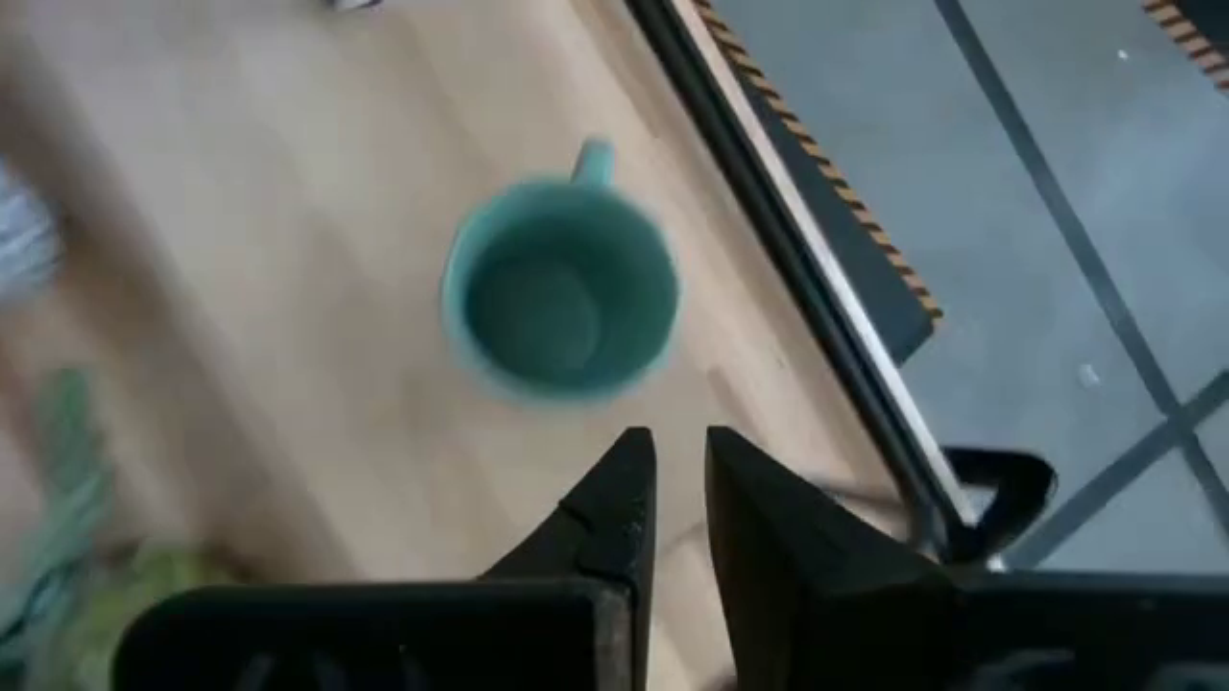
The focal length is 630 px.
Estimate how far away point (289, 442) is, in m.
0.29
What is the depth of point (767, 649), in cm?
7.3
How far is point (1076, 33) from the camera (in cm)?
173.7
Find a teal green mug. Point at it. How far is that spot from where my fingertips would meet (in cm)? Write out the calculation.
Where the fingertips would meet: pixel (687, 455), depth ≈ 10.9 cm
Teal green mug: pixel (561, 281), depth ≈ 32.9 cm
Forward = object depth - fingertip depth = 32.9 - 10.9 = 22.0 cm
Right of the fingertips ≈ -4.5 cm
Down from the fingertips ≈ -5.4 cm
Total distance = sqrt(forward^2 + right^2 + down^2) = sqrt(22.0^2 + (-4.5)^2 + (-5.4)^2) = 23.1 cm
